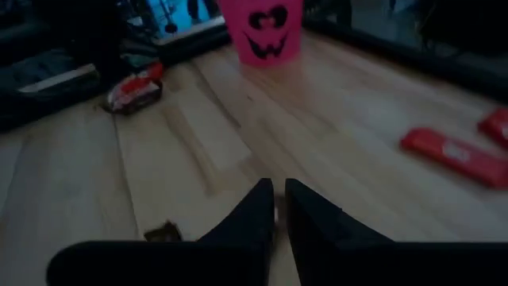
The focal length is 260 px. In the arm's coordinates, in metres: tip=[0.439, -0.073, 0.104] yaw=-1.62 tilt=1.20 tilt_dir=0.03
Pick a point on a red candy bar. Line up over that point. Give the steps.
Red candy bar: at (452, 152)
Spot straight below the gripper: (301, 285)
Error right in the image ≈ 0.149 m
Error up in the image ≈ 0.098 m
Image right, in the arm's axes = (cos(yaw), sin(yaw)) = (cos(-1.62), sin(-1.62)) = (-0.049, -0.999)
Image up, in the arm's axes = (-sin(yaw), cos(yaw)) = (0.999, -0.049)
Move = error right × image right + error up × image up = 0.149 × (-0.049, -0.999) + 0.098 × (0.999, -0.049) = (0.091, -0.154) m
New position = tip + move = (0.439, -0.073) + (0.091, -0.154) = (0.530, -0.227) m
Length of the move = √(0.091² + (-0.154)²) = 0.179 m
Lined up already (within 0.02 m)? 0.179 ≥ 0.02, so no
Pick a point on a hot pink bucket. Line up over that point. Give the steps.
Hot pink bucket: at (263, 21)
Spot straight below the gripper: (301, 285)
Error right in the image ≈ -0.006 m
Error up in the image ≈ 0.328 m
Image right, in the arm's axes = (cos(yaw), sin(yaw)) = (cos(-1.62), sin(-1.62)) = (-0.049, -0.999)
Image up, in the arm's axes = (-sin(yaw), cos(yaw)) = (0.999, -0.049)
Move = error right × image right + error up × image up = -0.006 × (-0.049, -0.999) + 0.328 × (0.999, -0.049) = (0.328, -0.010) m
New position = tip + move = (0.439, -0.073) + (0.328, -0.010) = (0.767, -0.083) m
Length of the move = √(0.328² + (-0.010)²) = 0.328 m
Lined up already (within 0.02 m)? 0.328 ≥ 0.02, so no
